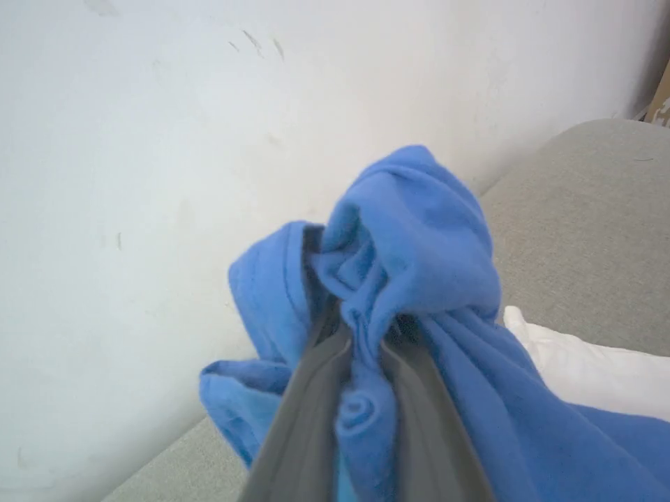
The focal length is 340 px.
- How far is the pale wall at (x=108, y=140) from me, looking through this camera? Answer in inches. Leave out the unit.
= 9.8
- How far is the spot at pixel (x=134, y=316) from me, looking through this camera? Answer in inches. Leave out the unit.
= 13.2
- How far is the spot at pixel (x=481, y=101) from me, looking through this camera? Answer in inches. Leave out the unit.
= 17.4
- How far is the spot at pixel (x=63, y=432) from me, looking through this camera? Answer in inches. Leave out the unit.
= 14.2
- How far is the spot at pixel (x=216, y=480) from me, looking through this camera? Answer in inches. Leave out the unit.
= 9.8
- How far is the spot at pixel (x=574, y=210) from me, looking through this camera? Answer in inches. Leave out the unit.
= 12.5
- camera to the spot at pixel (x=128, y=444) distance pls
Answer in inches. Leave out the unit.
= 15.7
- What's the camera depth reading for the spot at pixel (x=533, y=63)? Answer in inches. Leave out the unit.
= 18.1
